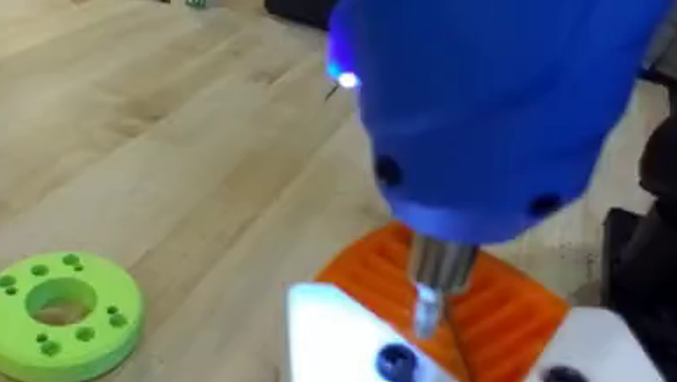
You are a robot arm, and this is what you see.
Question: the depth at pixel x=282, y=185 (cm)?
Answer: About 52.1 centimetres.

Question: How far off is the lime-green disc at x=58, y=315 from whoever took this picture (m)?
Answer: About 0.349 metres.

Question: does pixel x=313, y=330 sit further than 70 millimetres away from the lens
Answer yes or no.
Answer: Yes.

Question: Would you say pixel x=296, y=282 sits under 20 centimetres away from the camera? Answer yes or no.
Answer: No.

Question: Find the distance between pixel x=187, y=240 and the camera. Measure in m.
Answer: About 0.437 metres.

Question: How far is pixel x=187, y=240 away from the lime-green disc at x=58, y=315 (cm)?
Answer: About 11.0 centimetres.

